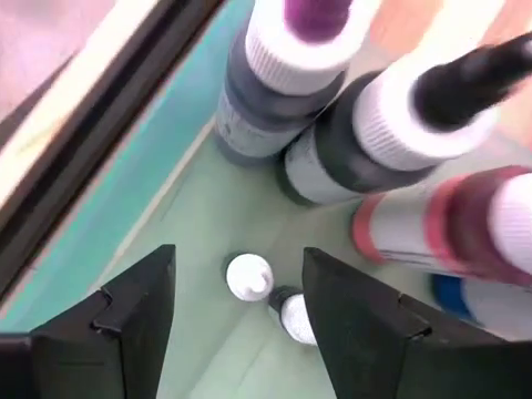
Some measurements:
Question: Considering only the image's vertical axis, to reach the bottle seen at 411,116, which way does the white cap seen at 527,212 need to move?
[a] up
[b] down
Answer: [a]

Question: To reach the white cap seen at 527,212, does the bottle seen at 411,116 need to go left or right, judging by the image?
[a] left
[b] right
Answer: [b]

